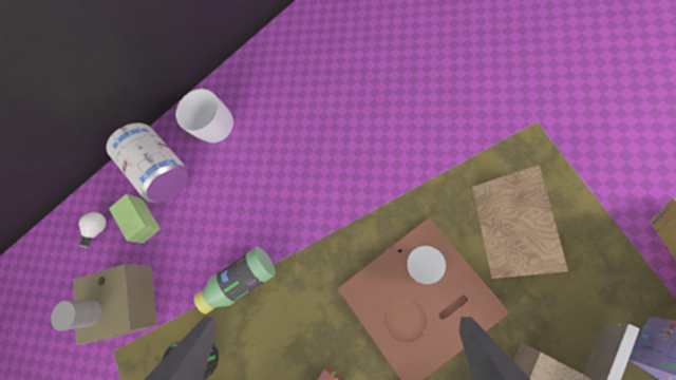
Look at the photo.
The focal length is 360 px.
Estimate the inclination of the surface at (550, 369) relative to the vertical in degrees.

90°

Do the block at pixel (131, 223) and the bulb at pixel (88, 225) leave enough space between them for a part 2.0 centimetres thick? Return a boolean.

True

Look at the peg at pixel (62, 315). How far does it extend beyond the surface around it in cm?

4.1 centimetres

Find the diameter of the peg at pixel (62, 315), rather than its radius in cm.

3.5 centimetres

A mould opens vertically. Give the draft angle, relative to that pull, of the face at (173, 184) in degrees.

0°

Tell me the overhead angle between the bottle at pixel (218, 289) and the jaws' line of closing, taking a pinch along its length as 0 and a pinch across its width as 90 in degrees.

32°

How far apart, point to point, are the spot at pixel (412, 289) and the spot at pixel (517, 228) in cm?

14.9 centimetres

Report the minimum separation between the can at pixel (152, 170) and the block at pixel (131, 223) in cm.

2.2 centimetres

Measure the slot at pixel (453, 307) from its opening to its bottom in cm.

0.8 centimetres

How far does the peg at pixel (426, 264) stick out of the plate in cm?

5.1 centimetres

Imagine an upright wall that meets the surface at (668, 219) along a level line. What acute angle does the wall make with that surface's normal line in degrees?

90°

